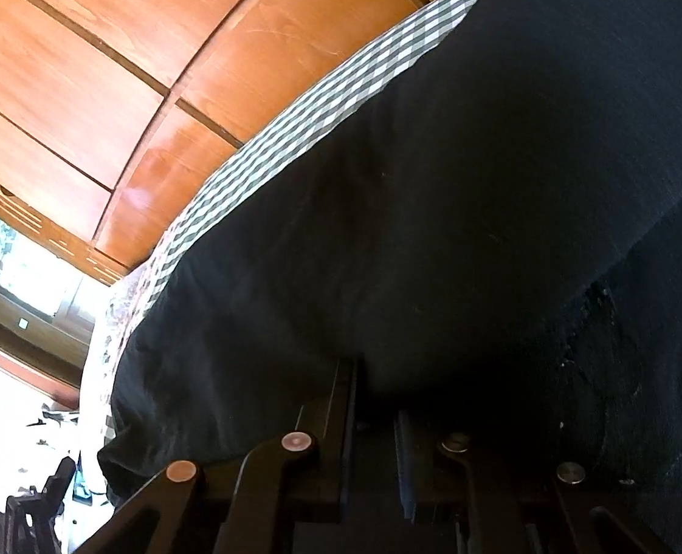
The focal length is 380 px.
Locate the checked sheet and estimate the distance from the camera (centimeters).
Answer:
[315, 102], 38.8 centimeters

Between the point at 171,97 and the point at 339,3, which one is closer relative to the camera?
the point at 339,3

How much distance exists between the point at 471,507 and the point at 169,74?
2.124 feet

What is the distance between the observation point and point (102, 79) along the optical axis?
496mm

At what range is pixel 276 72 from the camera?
1.570 ft

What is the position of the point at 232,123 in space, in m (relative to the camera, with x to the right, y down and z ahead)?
(-0.188, -0.256, 0.575)

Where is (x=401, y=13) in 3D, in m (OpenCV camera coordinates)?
(0.068, -0.327, 0.373)

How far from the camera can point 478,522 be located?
0.05m

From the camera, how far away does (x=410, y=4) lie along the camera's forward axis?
36.0cm

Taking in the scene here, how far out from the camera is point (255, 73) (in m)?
0.48

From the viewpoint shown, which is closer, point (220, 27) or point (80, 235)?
point (220, 27)

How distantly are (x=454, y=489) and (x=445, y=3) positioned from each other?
0.39 m

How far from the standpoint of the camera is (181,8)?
38.8 centimetres

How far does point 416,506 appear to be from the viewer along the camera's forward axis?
0.06 metres

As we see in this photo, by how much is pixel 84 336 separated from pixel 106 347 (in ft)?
8.99

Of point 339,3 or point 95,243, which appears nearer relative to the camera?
point 339,3

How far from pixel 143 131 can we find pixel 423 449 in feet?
2.42

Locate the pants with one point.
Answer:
(497, 120)

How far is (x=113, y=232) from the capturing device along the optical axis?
0.94 meters
